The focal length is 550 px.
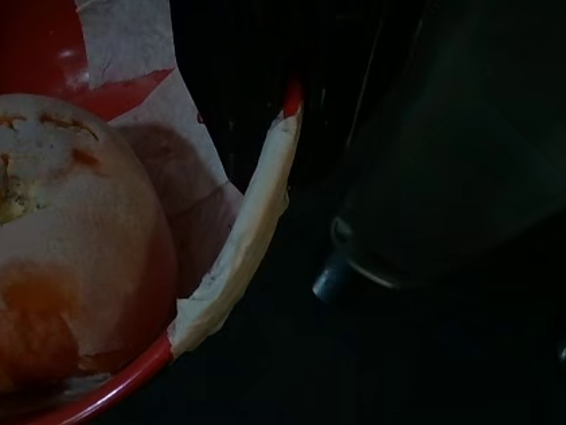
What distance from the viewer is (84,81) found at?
5.52 inches

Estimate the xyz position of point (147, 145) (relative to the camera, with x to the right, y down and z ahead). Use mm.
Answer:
(-33, -16, 129)

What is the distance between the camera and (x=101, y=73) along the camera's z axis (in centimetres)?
13.9

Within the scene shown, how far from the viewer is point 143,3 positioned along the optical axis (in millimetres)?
131

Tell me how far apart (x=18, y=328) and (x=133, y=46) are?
0.254ft

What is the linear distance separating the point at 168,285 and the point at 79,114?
39 millimetres

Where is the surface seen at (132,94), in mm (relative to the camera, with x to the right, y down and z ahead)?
(-38, -30, 136)

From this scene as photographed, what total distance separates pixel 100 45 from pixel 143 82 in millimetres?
16

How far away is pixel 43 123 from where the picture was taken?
0.334ft

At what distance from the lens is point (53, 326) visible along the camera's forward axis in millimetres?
87

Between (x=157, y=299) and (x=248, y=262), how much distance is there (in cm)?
3.3

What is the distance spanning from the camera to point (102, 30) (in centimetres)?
13.7

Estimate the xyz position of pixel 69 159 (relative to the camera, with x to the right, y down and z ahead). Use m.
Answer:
(-0.039, -0.010, 0.098)

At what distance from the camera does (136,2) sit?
0.13 m

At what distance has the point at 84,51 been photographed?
14.0 cm

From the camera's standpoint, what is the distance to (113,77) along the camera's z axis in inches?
5.43

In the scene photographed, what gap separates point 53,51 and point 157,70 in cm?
3.3

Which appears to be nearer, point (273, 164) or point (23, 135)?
point (273, 164)
